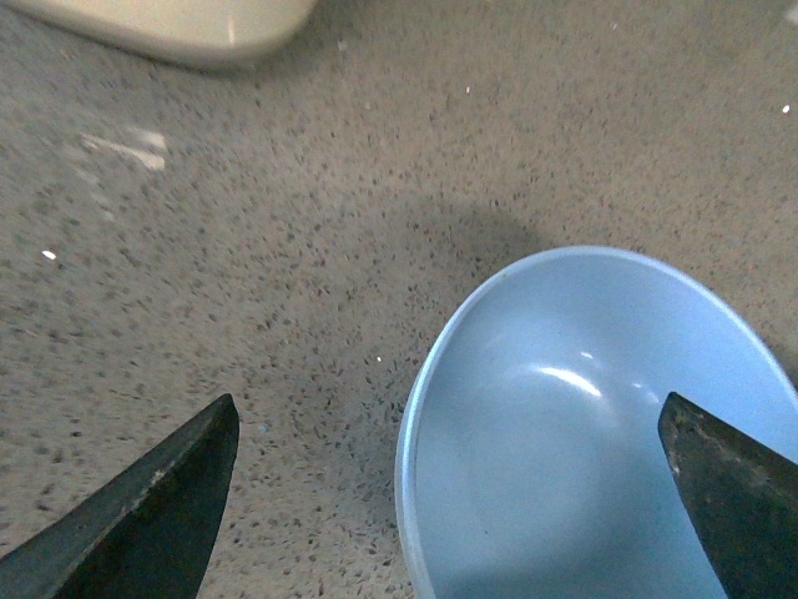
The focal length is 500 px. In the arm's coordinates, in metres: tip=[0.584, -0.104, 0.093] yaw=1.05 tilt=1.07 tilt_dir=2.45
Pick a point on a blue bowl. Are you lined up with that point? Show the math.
Blue bowl: pixel (536, 489)
Going straight down, the gripper lands at: (413, 433)
Error right in the picture ~ 0.062 m
Error up in the picture ~ -0.001 m
Picture right, in the arm's axes = (cos(yaw), sin(yaw)) = (cos(1.05), sin(1.05)) = (0.498, 0.867)
Picture up, in the arm's axes = (-sin(yaw), cos(yaw)) = (-0.867, 0.498)
Move = error right * picture right + error up * picture up = 0.062 * (0.498, 0.867) + (-0.001) * (-0.867, 0.498) = (0.032, 0.053) m
Goal = tip + move = (0.584, -0.104) + (0.032, 0.053) = (0.616, -0.051) m
Distance to move = sqrt(0.032**2 + 0.053**2) = 0.062 m
Lined up (within 0.02 m)? 0.062 >= 0.02, so no
